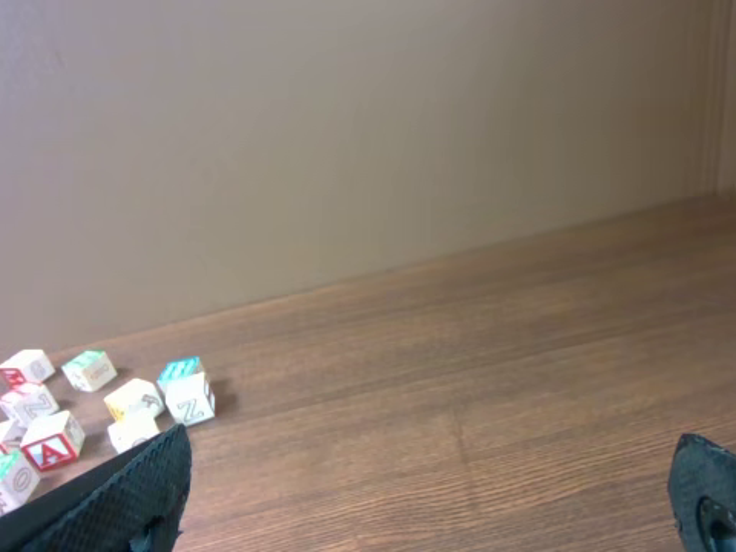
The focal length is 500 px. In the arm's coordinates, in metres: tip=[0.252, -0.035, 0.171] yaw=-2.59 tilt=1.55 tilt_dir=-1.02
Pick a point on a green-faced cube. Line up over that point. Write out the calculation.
Green-faced cube: at (181, 368)
Going straight down, the gripper lands: below the picture
Gap right in the picture ≈ -0.256 m
Gap up in the picture ≈ 0.292 m
Picture right, in the arm's axes = (cos(yaw), sin(yaw)) = (cos(-2.59), sin(-2.59)) = (-0.852, -0.524)
Picture up, in the arm's axes = (-sin(yaw), cos(yaw)) = (0.524, -0.852)
Move = gap right × picture right + gap up × picture up = -0.256 × (-0.852, -0.524) + 0.292 × (0.524, -0.852) = (0.371, -0.115) m
Target = tip + move = (0.252, -0.035) + (0.371, -0.115) = (0.623, -0.150) m
Length of the move = √(0.371² + (-0.115)²) = 0.388 m
Lined up before the move (within 0.02 m)? 0.388 ≥ 0.02, so no
